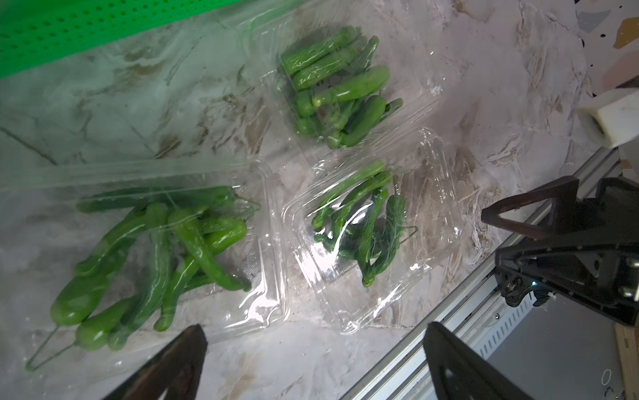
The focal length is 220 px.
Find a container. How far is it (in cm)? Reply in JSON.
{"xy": [411, 154], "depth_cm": 29.7}
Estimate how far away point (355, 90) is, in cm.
21.7
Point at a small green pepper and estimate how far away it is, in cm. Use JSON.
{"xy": [298, 60], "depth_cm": 21.6}
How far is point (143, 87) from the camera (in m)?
0.196
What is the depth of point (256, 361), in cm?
24.3
